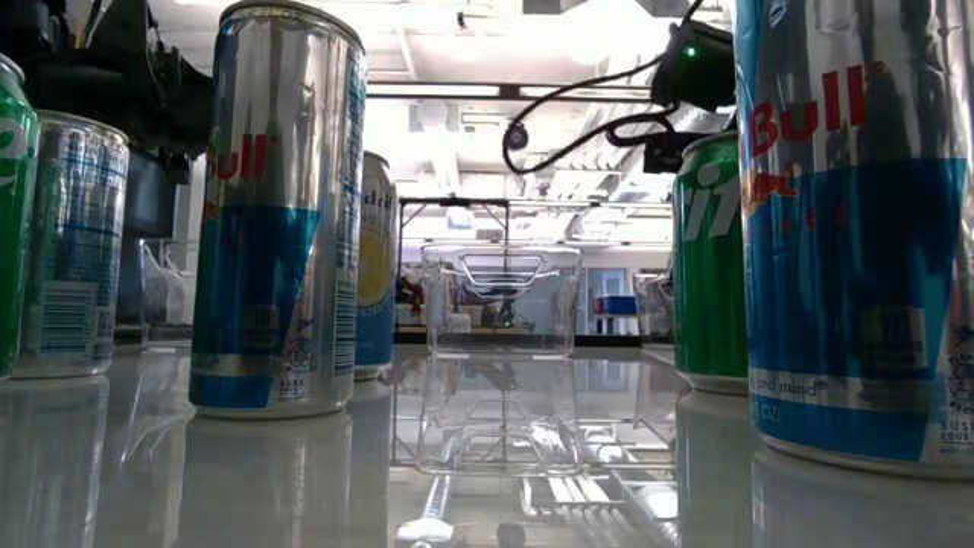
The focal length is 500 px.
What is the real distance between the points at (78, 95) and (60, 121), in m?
0.03
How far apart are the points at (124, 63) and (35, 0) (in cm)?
13.7
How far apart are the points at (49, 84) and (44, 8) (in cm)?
7.7
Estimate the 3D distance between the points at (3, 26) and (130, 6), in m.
0.11
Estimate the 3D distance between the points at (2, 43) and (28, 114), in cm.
5.9
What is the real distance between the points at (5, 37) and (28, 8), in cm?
2.8
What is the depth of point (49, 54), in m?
0.40
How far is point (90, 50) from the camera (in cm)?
38.7
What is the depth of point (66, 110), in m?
0.37
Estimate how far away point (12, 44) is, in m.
0.37
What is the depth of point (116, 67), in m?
0.34
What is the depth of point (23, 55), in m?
0.39
